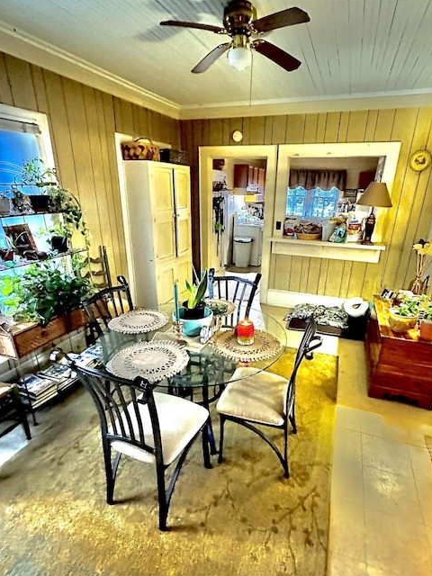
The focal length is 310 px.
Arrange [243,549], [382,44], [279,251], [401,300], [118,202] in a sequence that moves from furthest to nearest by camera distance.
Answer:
[279,251] → [118,202] → [401,300] → [382,44] → [243,549]

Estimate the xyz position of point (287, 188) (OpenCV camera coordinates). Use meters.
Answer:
(0.94, -1.27, 4.06)

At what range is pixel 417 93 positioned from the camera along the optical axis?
316cm

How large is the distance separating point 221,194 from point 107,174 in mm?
2967

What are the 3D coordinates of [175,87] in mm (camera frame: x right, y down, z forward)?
(-396, -2041, 3350)

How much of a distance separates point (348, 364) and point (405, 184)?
2.20 m

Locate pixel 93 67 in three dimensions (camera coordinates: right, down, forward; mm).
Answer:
(-1030, -1854, 2821)

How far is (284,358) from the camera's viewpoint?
3079mm

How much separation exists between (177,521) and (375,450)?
1318 mm

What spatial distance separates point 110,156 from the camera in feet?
10.7

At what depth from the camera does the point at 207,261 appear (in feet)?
16.0

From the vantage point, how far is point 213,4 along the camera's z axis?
1845 millimetres

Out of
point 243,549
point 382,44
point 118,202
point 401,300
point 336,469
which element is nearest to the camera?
point 243,549

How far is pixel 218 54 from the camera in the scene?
1.97 meters

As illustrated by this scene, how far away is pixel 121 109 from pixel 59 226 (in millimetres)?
1501

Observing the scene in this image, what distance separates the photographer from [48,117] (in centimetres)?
264

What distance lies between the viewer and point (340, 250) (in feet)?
12.9

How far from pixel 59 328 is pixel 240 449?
5.41 ft

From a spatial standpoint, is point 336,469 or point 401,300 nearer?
point 336,469

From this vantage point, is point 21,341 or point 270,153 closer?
point 21,341

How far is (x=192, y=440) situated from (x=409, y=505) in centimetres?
124

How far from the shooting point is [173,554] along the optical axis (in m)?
1.41

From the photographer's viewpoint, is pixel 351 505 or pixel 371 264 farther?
pixel 371 264
